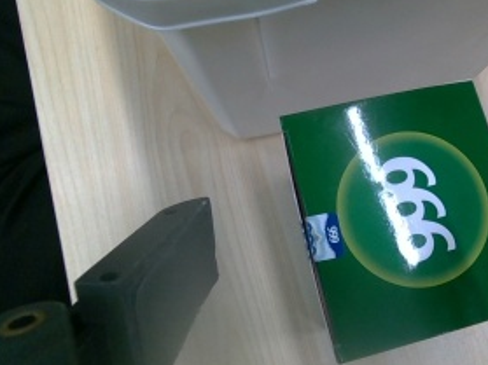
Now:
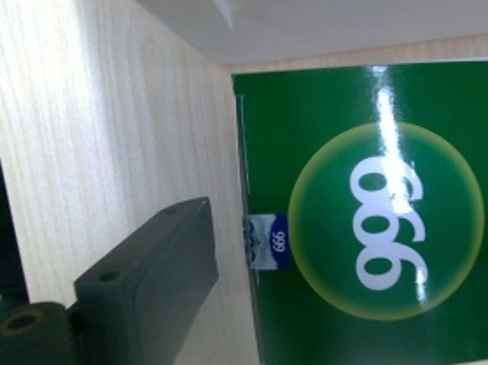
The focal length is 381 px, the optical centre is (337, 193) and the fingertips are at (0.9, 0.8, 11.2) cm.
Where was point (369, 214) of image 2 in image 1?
[400, 200]
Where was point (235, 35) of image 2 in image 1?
[274, 95]
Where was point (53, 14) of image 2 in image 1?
[108, 125]
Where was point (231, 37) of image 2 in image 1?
[271, 97]
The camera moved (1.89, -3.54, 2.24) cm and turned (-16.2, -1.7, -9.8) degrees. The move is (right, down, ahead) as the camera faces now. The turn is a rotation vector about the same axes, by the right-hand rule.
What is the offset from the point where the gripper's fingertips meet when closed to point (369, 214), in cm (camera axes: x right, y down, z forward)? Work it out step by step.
Same point in image 1: (400, 200)
Lens distortion: small
Corrected for the turn = (400, 200) rotated by (16.2, 1.7, 9.8) degrees = (421, 102)
Parallax in y = 102 − 214 = -112 px
Pixels from centre = 102 − 193 = -91 px
Depth = (focal length × move down − pixels from centre × move ahead) ÷ parallax = (381 × (-3.54) − (-91) × 2.24) ÷ (-112) = (-1348.74 − (-203.84)) ÷ (-112) = -1144.9 ÷ (-112) = 10.2 cm
Right of the camera = (x − centre x) × depth ÷ focal length = (369 − 337) × 10.2 ÷ 381 = 0.9 cm
Down from the camera = (y − centre y) × depth ÷ focal length = (214 − 193) × 10.2 ÷ 381 = 0.6 cm
Offset = (right, down, depth) − fingertips = (0.9, 0.6, 10.2) − (0.9, 0.8, 11.2) = (0.0, -0.2, -1.0) cm
Would closing now pinch that exact spot? yes
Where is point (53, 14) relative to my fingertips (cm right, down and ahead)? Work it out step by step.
Same point in image 1: (108, 125)
Lens distortion: small
Corrected for the turn = (108, 125) rotated by (16.2, 1.7, 9.8) degrees = (124, -35)
Parallax in x = 124 − 53 = 71 px
Pixels from centre = 124 − 337 = -213 px
Depth = (focal length × move right − pixels from centre × move ahead) ÷ parallax = (381 × 1.89 − (-213) × 2.24) ÷ 71 = (720.09 − (-477.12)) ÷ 71 = 1197.21 ÷ 71 = 16.9 cm
Right of the camera ≈ -12.8 cm
Down from the camera ≈ -8.0 cm
Offset = (right, down, depth) − fingertips = (-12.8, -8.0, 16.9) − (0.9, 0.8, 11.2) = (-13.7, -8.8, 5.7) cm
Would closing now pinch that exact spot? no
